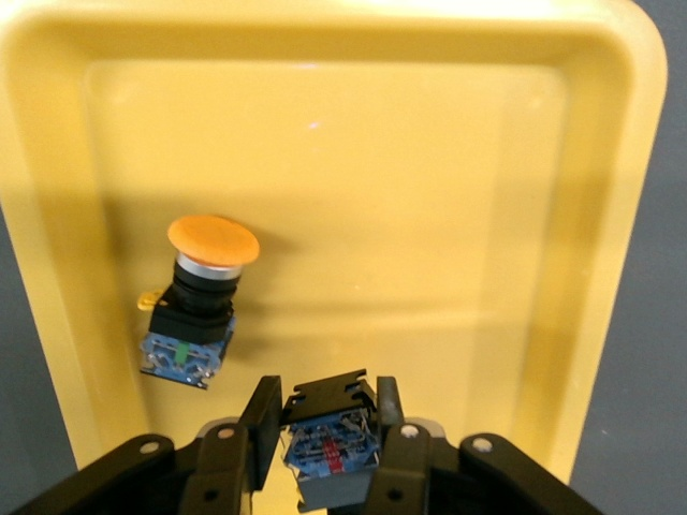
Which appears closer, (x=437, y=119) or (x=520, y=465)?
(x=520, y=465)

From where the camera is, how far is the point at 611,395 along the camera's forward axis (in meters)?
0.252

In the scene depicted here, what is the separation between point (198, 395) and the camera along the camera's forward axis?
232 millimetres

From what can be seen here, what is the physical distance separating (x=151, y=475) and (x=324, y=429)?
0.058 metres

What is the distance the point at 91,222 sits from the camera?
18.9 centimetres

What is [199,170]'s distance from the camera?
0.625ft

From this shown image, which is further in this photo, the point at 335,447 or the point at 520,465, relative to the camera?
the point at 335,447

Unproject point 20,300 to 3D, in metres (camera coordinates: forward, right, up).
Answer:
(0.211, -0.167, -0.022)

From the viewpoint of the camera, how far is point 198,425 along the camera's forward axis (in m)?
0.239

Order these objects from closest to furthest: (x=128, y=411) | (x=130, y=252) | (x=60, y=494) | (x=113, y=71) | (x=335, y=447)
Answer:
1. (x=60, y=494)
2. (x=335, y=447)
3. (x=113, y=71)
4. (x=130, y=252)
5. (x=128, y=411)

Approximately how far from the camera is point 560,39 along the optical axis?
0.164m

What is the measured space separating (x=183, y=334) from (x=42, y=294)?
0.200 ft

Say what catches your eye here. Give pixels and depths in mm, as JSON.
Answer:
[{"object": "yellow-capped button", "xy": [325, 442], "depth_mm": 144}]

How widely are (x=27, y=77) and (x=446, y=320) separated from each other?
212 mm

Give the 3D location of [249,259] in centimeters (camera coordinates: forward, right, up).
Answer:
(17.7, -4.1, 0.0)

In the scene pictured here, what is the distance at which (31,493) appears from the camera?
0.833 feet

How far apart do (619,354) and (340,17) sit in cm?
23.6

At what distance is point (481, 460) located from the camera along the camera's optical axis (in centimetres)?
10.2
